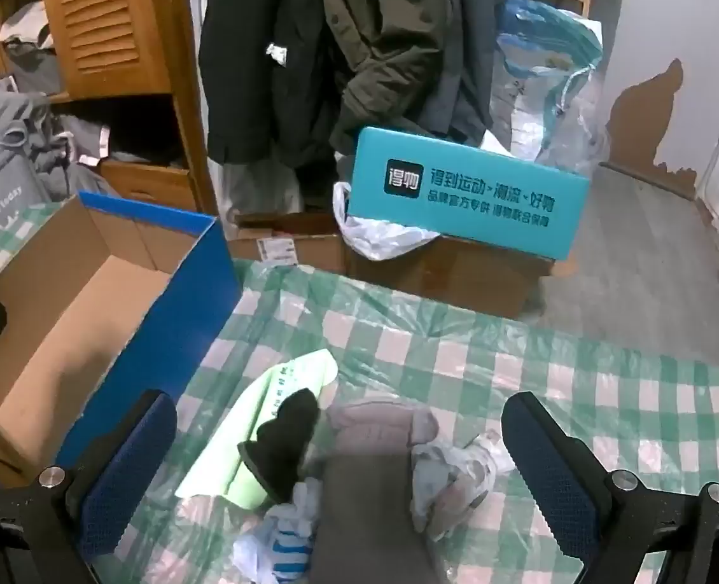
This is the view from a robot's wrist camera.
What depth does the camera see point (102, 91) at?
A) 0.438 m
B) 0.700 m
B)
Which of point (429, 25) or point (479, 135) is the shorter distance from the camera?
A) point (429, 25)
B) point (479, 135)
A)
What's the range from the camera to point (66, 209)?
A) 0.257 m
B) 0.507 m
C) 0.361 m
C)
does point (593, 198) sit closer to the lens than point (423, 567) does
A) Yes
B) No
B)
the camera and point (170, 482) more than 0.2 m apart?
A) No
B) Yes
B)
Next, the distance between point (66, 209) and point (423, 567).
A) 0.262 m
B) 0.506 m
B)
